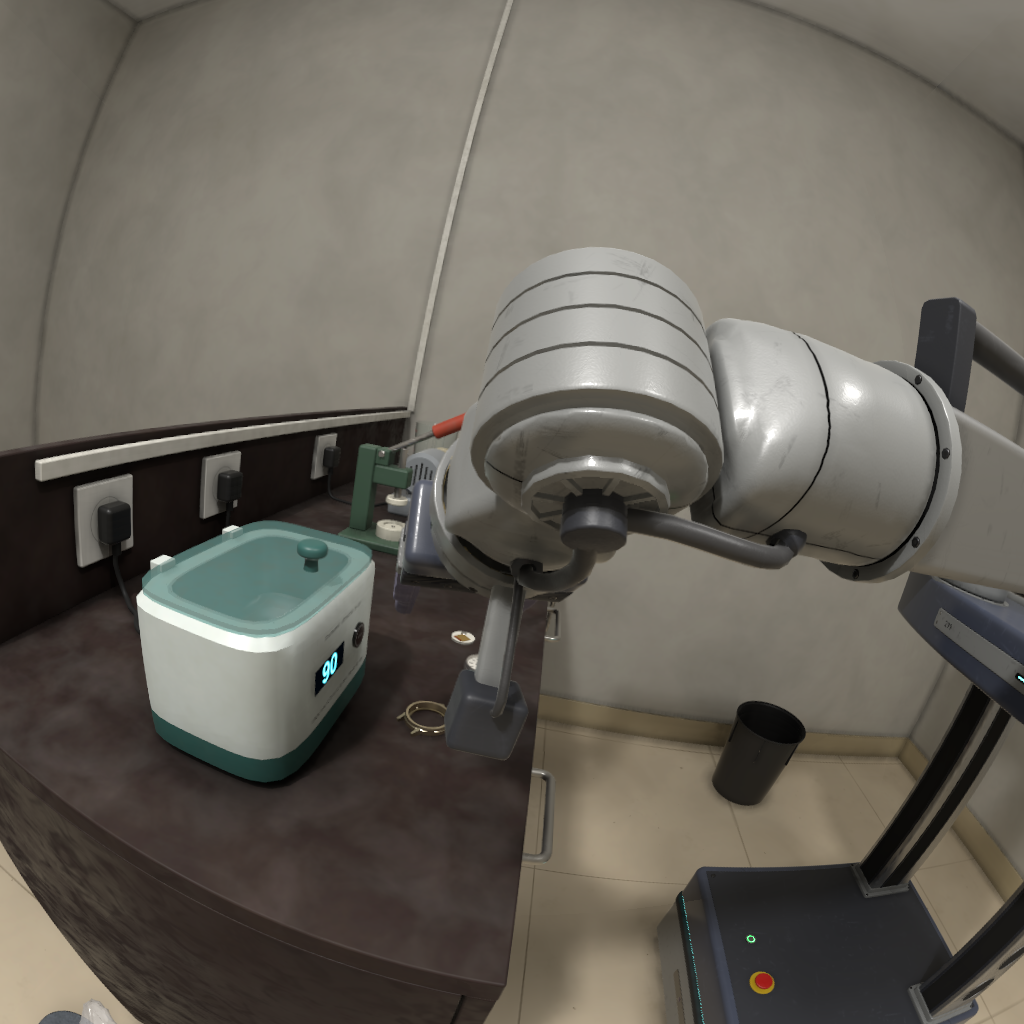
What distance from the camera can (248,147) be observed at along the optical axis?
132.9cm

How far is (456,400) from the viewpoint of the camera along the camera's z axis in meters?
1.463

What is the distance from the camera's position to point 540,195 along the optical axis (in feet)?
4.286

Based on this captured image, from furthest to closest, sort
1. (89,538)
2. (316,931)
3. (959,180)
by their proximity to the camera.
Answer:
(959,180) > (89,538) > (316,931)

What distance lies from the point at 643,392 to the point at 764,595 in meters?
1.628

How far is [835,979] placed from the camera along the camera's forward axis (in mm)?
490

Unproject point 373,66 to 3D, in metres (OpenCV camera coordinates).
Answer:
(-0.469, -1.510, 1.234)

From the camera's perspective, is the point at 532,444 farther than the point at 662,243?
No

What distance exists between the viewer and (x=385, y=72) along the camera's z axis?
1239 mm

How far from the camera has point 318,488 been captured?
3.226 feet

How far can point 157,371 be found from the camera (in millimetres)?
1536

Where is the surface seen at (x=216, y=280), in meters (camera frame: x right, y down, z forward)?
(-1.020, -0.799, 1.445)

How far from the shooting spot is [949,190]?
1.105 meters

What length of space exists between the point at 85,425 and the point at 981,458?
2484mm

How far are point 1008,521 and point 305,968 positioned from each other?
1.340 feet

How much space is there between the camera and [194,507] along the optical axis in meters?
0.590

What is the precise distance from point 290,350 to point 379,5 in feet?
4.502

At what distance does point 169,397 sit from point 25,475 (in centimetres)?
153.8

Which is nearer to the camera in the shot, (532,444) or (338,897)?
(532,444)

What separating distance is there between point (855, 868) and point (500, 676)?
3.913 feet

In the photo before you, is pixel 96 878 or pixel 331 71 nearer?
pixel 96 878

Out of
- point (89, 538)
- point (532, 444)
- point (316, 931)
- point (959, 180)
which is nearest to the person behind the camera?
point (532, 444)

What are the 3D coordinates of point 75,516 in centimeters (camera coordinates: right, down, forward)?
(-42.8, 0.4, 37.6)
